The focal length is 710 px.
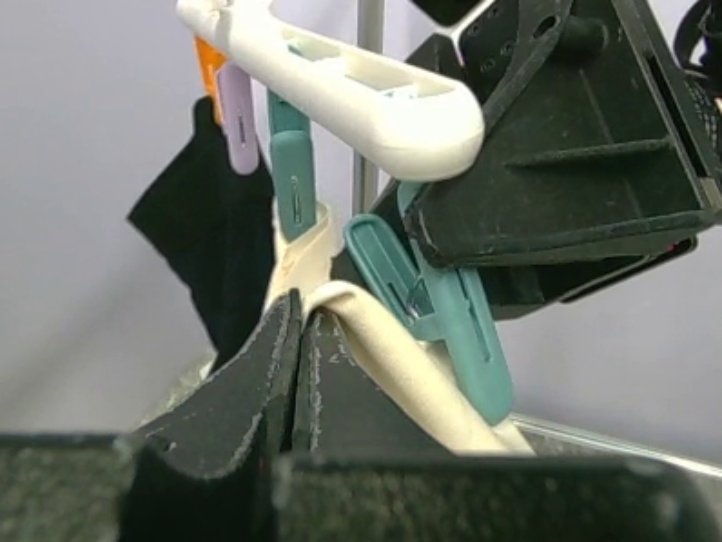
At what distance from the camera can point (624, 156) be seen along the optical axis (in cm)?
17.9

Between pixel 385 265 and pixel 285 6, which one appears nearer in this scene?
pixel 385 265

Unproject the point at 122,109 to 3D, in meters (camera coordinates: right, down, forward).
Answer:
(-0.218, -0.147, 0.633)

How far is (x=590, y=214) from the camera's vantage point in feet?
0.569

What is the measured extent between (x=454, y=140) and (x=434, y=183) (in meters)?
0.011

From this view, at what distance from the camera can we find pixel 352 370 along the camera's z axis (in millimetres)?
103

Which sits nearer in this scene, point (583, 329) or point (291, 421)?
point (291, 421)

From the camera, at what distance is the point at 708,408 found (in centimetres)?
77.4

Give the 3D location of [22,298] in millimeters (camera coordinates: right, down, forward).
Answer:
(-276, 22, 570)

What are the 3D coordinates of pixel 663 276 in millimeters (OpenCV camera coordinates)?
(301, 5, 718)

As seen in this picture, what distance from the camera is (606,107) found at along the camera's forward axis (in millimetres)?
184

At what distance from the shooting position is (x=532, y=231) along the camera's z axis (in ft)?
0.551

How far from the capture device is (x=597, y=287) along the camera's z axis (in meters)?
0.216

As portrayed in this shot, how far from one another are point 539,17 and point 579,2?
12 mm

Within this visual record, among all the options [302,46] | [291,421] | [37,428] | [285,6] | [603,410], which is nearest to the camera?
[291,421]

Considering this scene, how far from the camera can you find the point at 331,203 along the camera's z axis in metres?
0.798

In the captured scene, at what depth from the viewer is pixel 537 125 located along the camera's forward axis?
179mm

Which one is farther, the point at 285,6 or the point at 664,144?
the point at 285,6

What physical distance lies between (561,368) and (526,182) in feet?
2.209

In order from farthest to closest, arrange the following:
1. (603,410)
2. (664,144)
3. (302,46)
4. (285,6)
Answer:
(603,410) > (285,6) > (302,46) > (664,144)

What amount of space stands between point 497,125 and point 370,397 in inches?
4.07

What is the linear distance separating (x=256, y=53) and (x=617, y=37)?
10.2cm

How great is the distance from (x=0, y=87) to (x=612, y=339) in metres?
0.630
